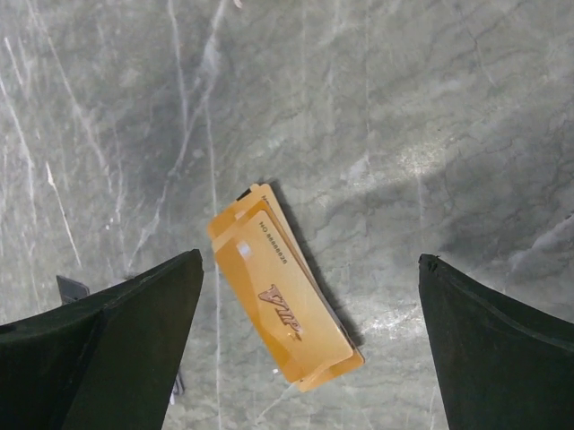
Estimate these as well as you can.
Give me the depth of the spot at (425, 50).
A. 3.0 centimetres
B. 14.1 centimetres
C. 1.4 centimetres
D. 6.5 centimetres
B
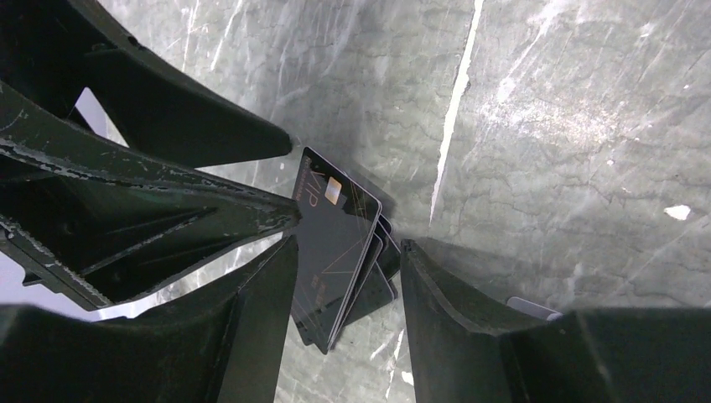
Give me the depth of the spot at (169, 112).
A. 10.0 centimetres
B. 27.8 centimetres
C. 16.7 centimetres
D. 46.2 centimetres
C
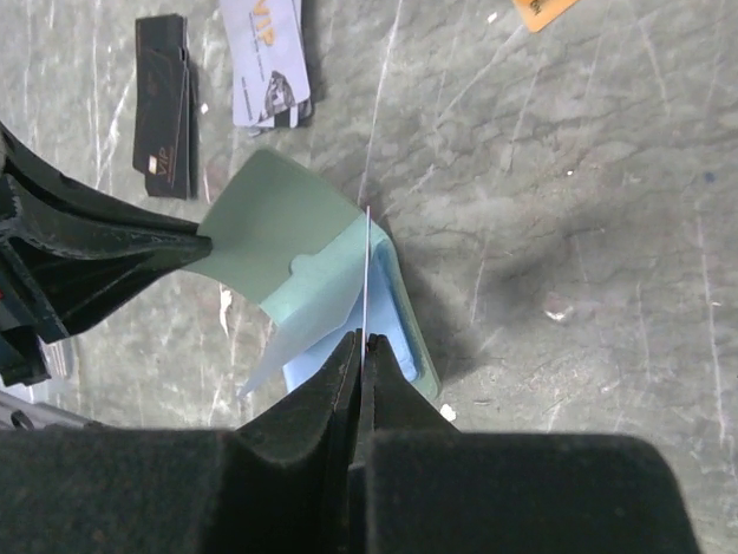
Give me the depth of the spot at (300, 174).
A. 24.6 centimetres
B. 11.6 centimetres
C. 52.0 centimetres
A
